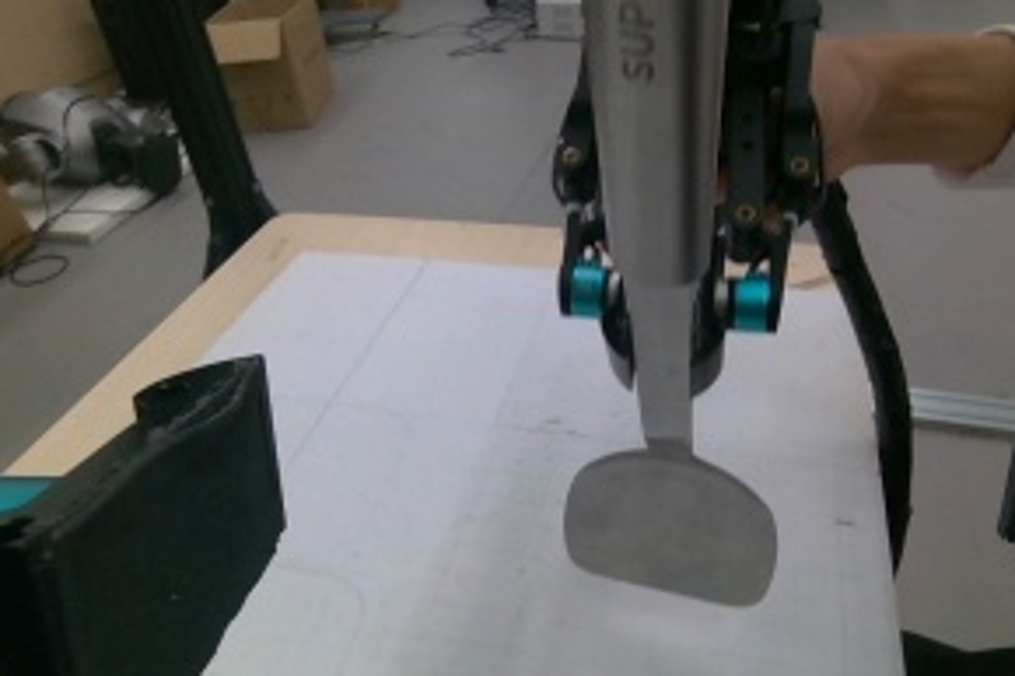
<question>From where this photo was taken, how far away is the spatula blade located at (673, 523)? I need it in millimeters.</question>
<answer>310</answer>
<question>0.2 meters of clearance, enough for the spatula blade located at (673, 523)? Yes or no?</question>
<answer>yes</answer>
